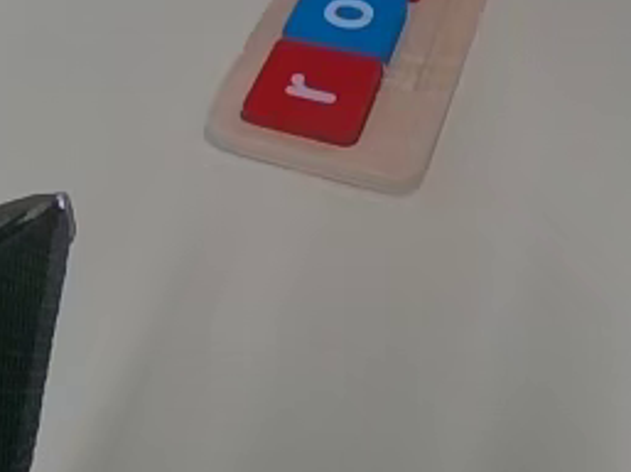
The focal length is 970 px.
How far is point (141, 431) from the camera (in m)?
0.18
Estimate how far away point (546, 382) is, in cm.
18.6
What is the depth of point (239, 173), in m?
0.22
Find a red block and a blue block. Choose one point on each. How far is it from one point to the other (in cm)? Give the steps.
Red block: at (313, 92), depth ≈ 23.5 cm
Blue block: at (340, 13), depth ≈ 25.5 cm
Offset across the image ≈ 2.3 cm
Depth offset = 25.5 - 23.5 = 2.0 cm
Distance = sqrt(offset across the image^2 + depth offset^2) = sqrt(2.3^2 + 2.0^2) = 3.0 cm
